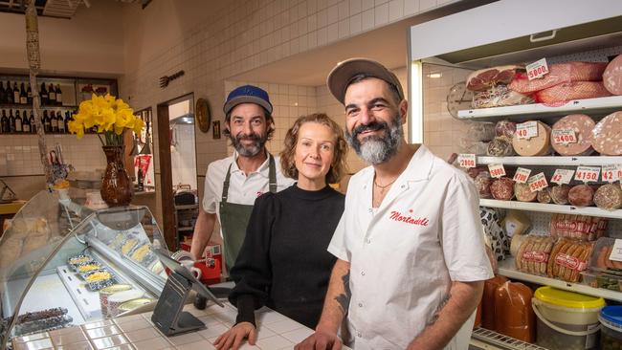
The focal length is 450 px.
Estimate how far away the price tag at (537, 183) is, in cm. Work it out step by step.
Opposite edges: (528, 186), (546, 179)
Actual size ≈ 10.2 cm
Size in the image = √((546 - 528)² + (186 - 179)²) = 19 px
Depth = focal length × actual size / size in the image = 450 × 10.2 / 19 = 241.6 cm
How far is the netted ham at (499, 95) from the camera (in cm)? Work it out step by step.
Opposite edges: (471, 104), (533, 97)
Actual size ≈ 32.7 cm
Size in the image = √((533 - 471)² + (104 - 97)²) = 62 px
Depth = focal length × actual size / size in the image = 450 × 32.7 / 62 = 237.3 cm
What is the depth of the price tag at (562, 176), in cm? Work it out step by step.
Opposite edges: (552, 176), (572, 177)
Actual size ≈ 10.3 cm
Size in the image = √((572 - 552)² + (177 - 176)²) = 20 px
Depth = focal length × actual size / size in the image = 450 × 10.3 / 20 = 231.8 cm
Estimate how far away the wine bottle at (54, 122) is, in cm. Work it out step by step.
Opposite edges: (52, 110), (53, 132)
Actual size ≈ 38.7 cm
Size in the image = √((53 - 52)² + (132 - 110)²) = 22 px
Depth = focal length × actual size / size in the image = 450 × 38.7 / 22 = 791.6 cm
